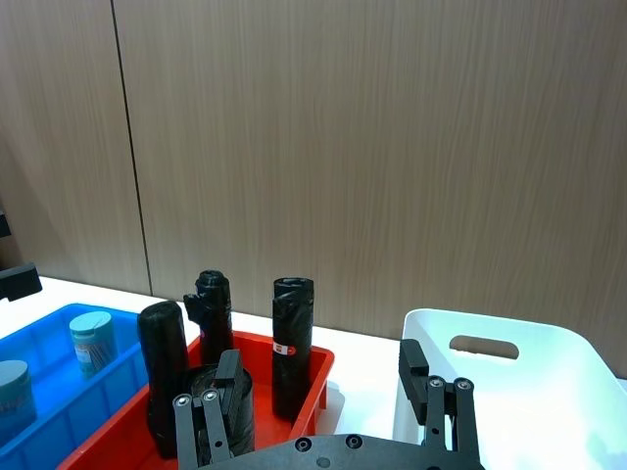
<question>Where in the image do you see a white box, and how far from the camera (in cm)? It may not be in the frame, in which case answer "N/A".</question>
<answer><509, 392>, 46.6cm</answer>
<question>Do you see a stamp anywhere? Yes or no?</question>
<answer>no</answer>
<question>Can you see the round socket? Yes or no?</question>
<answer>no</answer>
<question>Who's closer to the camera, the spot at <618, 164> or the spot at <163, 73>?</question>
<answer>the spot at <618, 164></answer>
